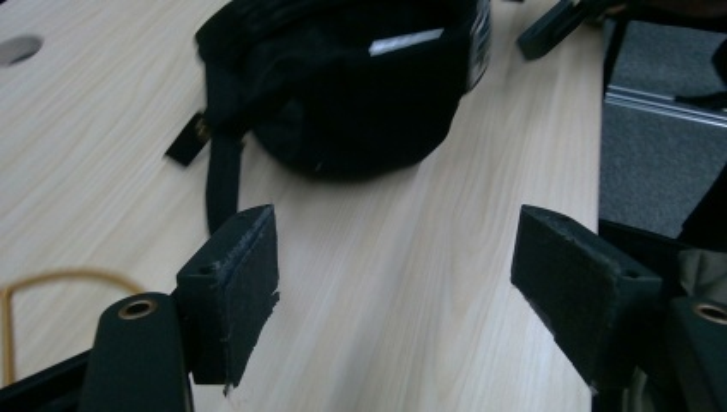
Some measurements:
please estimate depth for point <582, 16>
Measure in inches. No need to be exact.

9 inches.

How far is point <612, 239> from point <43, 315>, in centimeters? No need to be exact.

50 centimeters.

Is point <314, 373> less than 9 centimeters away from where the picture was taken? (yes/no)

No.

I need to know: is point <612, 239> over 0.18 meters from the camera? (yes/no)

Yes.

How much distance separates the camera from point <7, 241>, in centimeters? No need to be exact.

24 centimeters.

